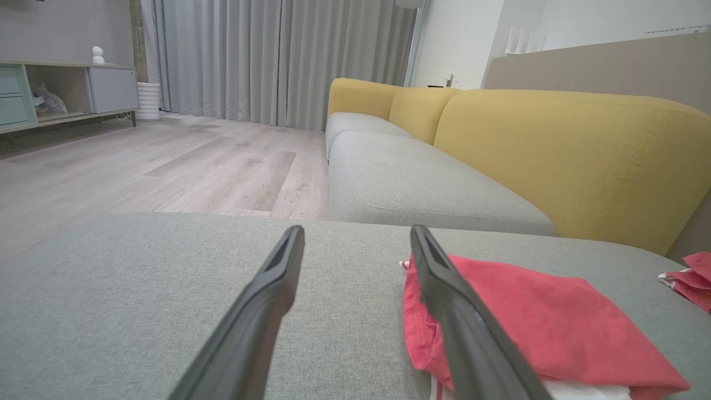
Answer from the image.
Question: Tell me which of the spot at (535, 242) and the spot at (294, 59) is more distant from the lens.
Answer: The spot at (294, 59)

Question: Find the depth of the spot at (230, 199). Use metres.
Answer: Roughly 1.30 metres

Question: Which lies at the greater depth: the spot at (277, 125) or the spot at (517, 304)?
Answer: The spot at (277, 125)

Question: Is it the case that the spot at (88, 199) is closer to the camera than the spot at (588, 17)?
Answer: Yes

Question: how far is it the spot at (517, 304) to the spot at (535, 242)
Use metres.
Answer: Roughly 0.30 metres

